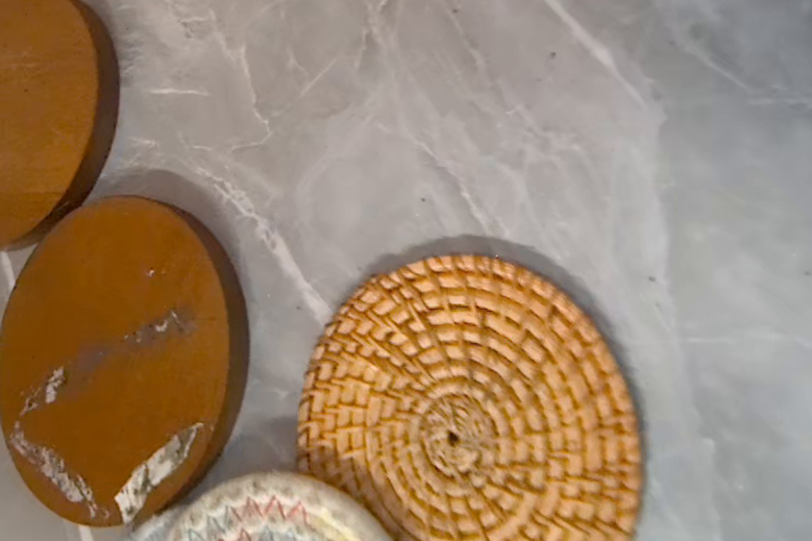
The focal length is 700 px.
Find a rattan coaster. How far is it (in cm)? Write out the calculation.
Position in the image: (469, 421)
Endpoints: (392, 533), (594, 326)
Apparent span = √((594 − 392)² + (533 − 326)²) = 289 px
Actual span ≈ 8.4 cm
Distance from the camera = focal length × actual span ÷ apparent span = 700 × 8.4 ÷ 289 = 20.3 cm
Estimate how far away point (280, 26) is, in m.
0.265
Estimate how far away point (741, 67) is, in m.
0.201
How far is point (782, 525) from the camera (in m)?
0.177
